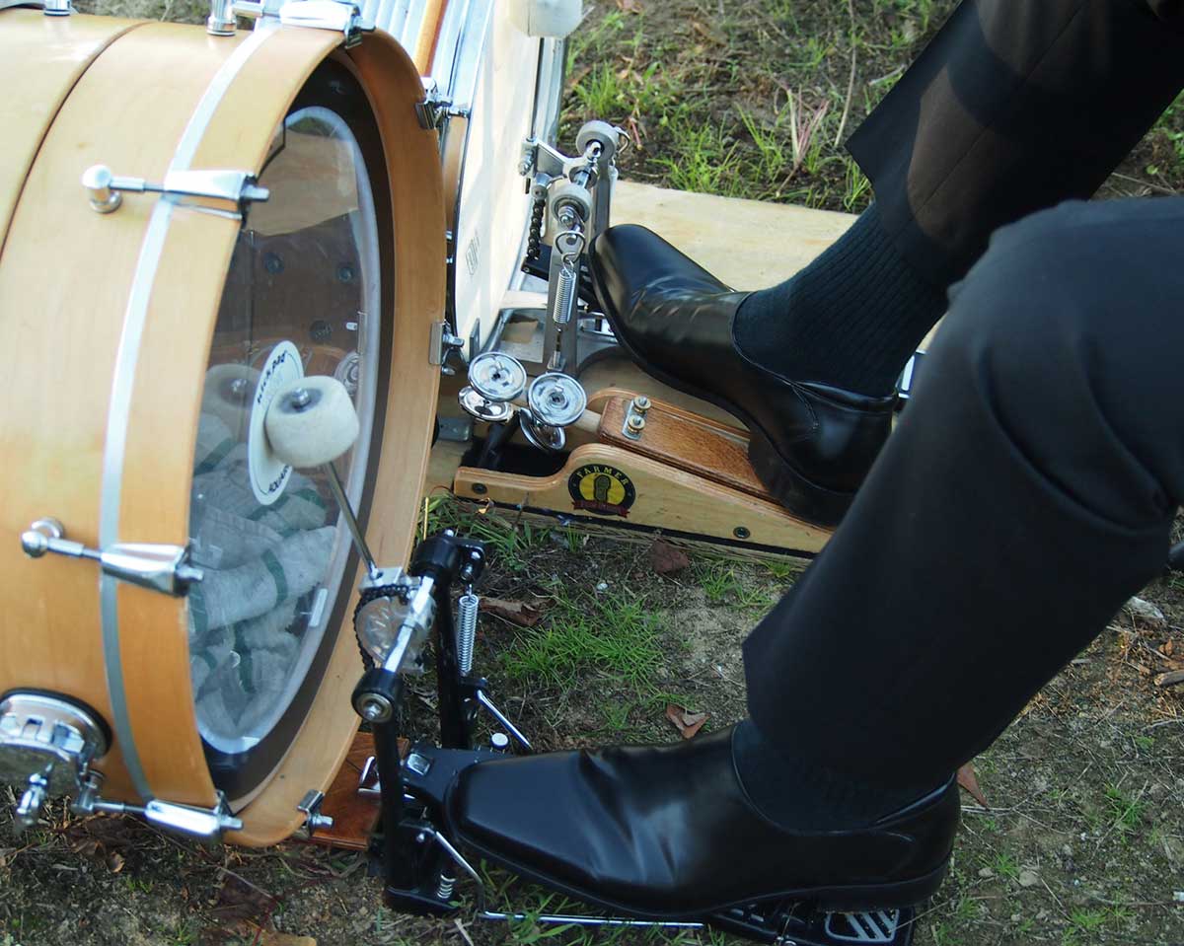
Operator: Please tell me the depth of the black leather dress shoe at (688, 833) as seen from the camera.
Robot: 98.6 centimetres
Operator: I want to know how far the muffling blanket inside drum at (249, 584) is from the camera.
Robot: 97.2 centimetres
Operator: Which of these two is further from the camera: the surface at (1113, 714), the surface at (773, 664)?
Robot: the surface at (1113, 714)
Operator: quick check: the pedal spring at (467, 630) or the surface at (49, 356) closer to cam?
Robot: the surface at (49, 356)
Operator: How much distance separates the camera from the black dress sock at (842, 315)?
Robot: 118.8 centimetres
Operator: the depth at the surface at (1045, 29)?
Robot: 105.4 centimetres
